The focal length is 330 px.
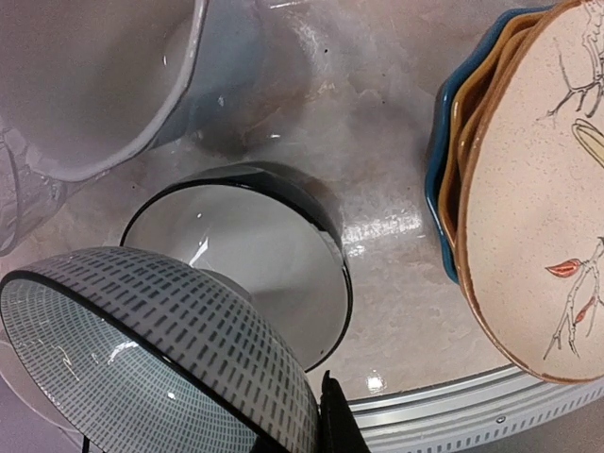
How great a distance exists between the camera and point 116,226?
0.208 meters

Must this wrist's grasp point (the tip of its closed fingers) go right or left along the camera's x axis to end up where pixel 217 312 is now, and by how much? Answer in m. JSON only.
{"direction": "left", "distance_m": 0.021}

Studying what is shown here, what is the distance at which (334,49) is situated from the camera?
0.156 meters

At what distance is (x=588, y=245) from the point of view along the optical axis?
124 millimetres

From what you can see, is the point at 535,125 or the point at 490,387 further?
the point at 490,387

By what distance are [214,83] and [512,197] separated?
159 millimetres

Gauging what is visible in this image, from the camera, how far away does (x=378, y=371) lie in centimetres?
24.0

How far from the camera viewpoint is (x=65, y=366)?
96mm

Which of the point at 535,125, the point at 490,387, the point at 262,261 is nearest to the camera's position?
the point at 535,125

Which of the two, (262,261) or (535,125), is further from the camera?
(262,261)

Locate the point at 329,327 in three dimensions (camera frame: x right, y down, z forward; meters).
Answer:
(0.013, 0.047, 0.151)

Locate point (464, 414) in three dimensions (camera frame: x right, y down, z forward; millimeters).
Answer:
(155, 180, 259)

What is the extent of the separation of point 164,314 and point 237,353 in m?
0.017

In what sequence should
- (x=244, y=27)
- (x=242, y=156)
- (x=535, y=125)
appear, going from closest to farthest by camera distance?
(x=535, y=125), (x=244, y=27), (x=242, y=156)

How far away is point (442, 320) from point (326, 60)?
0.606ft

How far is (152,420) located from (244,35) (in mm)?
188

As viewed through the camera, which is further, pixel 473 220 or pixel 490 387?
pixel 490 387

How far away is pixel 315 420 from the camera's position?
0.076 m

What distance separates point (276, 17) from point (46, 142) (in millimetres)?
128

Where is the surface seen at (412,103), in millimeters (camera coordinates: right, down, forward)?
(58, -66, 163)

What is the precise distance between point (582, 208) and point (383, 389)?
204mm

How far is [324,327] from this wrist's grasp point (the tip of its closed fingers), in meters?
0.060

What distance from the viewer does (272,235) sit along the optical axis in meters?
0.193

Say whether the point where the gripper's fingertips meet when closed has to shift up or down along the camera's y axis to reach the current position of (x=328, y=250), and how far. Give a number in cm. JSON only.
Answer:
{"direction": "up", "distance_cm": 4.1}

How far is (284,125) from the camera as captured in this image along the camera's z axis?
17.4 cm

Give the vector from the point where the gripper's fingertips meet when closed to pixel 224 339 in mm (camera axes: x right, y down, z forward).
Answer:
(-18, -27, -27)

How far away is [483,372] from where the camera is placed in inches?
9.32
